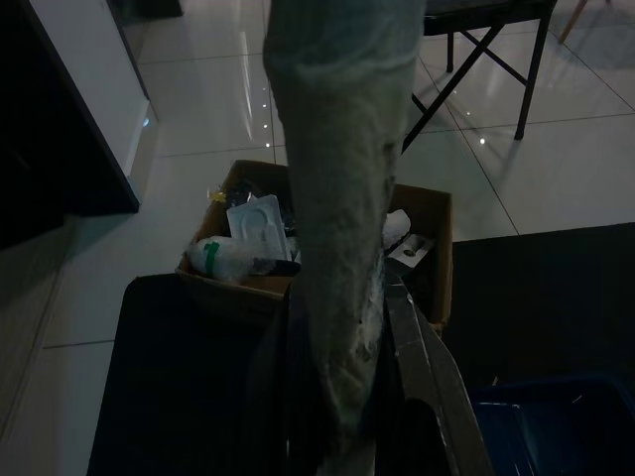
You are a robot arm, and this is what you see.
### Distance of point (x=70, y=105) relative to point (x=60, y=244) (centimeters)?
Approximately 31.4 centimeters.

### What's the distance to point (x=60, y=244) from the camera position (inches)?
The depth is 33.9 inches.

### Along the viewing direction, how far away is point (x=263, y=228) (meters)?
Roughly 0.677 meters.

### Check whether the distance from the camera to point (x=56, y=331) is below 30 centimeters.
nope

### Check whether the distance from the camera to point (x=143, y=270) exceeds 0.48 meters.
yep

